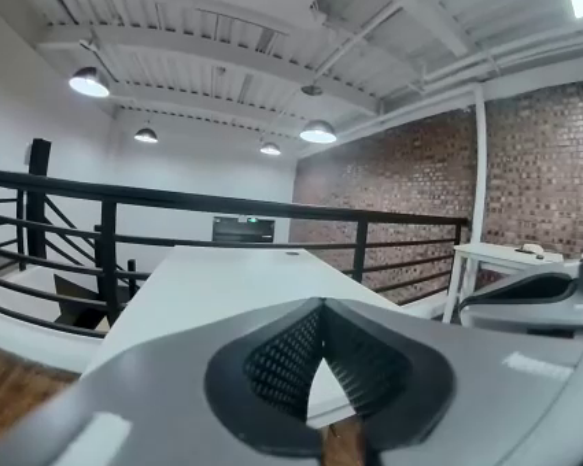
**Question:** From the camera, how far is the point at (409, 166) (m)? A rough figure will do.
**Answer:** 2.59 m

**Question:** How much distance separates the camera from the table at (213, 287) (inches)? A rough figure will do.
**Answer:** 22 in

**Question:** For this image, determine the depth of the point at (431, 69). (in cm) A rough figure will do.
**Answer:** 170 cm

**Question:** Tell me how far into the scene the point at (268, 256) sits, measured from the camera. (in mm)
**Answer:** 885 mm

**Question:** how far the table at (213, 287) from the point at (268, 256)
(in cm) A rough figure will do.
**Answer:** 36 cm

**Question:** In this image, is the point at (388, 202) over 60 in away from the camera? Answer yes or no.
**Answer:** Yes

